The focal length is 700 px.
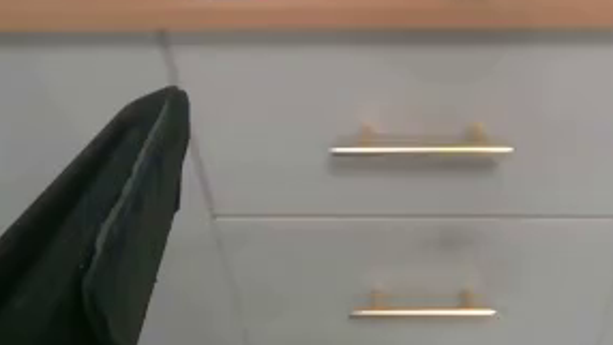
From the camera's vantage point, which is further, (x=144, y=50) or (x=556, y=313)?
(x=556, y=313)

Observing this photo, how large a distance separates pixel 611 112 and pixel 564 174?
3.15 inches

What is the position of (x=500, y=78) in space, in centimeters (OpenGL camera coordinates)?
(15.2, 7.3, -53.3)

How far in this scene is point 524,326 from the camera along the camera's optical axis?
2.591 feet

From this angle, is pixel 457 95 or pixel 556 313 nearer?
pixel 457 95

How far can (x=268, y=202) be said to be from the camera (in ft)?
2.214

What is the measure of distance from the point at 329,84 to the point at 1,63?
0.258 metres

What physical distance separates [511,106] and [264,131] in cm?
20.7

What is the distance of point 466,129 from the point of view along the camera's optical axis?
0.577m

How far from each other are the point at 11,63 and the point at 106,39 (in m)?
0.085

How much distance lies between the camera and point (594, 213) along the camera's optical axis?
63.6 centimetres

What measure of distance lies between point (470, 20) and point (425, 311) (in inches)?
14.82

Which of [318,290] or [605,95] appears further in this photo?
[318,290]

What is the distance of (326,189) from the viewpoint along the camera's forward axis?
65.3cm

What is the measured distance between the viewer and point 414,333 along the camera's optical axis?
82.6cm

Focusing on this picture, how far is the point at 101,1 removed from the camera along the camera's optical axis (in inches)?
20.82

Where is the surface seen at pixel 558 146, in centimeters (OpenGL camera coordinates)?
(21.6, 2.1, -57.9)

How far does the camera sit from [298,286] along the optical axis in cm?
77.5

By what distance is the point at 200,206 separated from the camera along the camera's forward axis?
0.691 meters

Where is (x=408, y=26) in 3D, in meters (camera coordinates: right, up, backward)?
(0.074, 0.104, -0.497)

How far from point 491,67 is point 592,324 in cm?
39.6
